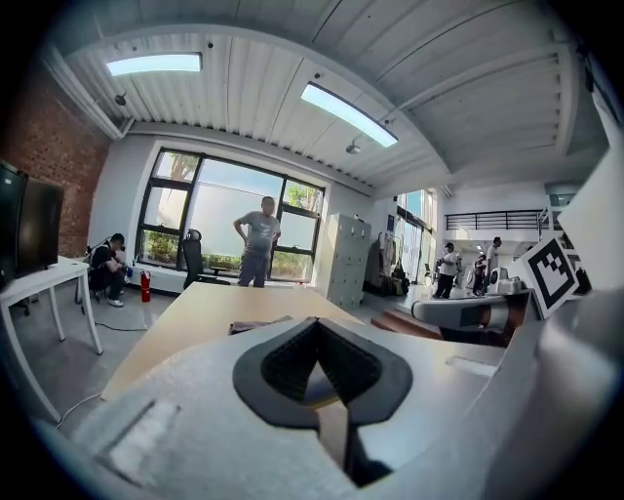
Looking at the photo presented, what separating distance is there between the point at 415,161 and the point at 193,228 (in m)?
3.952

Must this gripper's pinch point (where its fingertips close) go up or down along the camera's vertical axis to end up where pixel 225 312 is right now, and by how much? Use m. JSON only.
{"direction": "down", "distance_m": 0.275}

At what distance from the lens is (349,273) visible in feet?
8.663

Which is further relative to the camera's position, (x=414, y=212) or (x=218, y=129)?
(x=414, y=212)

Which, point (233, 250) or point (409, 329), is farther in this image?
point (233, 250)

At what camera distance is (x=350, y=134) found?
1.778 m

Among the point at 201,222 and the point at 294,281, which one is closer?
the point at 201,222

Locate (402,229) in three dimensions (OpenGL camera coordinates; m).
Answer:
(3.006, 0.584, -4.526)

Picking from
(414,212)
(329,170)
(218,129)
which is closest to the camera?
(218,129)

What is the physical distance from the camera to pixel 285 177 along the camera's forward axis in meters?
2.760

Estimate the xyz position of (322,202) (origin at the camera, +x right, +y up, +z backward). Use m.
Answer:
(0.190, 0.958, -3.142)

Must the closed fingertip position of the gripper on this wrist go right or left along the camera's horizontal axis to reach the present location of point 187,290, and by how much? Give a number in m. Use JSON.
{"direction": "left", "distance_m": 0.790}

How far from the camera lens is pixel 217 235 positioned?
2.343 metres

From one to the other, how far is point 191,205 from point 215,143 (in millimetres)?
1147

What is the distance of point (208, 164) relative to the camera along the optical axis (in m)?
2.145

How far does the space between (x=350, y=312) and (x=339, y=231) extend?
1.505 meters

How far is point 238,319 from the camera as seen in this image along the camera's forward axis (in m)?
0.594

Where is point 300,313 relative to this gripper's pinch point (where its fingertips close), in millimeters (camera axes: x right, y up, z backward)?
(-81, -333, -679)

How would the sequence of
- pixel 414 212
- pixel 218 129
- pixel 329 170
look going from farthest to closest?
pixel 414 212 > pixel 329 170 > pixel 218 129

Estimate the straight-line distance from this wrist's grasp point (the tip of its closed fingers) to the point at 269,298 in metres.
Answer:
0.949

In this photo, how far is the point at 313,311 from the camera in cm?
85.2

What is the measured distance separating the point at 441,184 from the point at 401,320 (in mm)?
2326

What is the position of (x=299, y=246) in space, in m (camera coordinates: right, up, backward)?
(-0.286, -0.007, -3.030)

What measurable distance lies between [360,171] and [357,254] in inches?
66.27

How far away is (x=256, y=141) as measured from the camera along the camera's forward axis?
2107 millimetres

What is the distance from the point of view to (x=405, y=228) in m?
4.615

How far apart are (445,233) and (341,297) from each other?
663.0cm
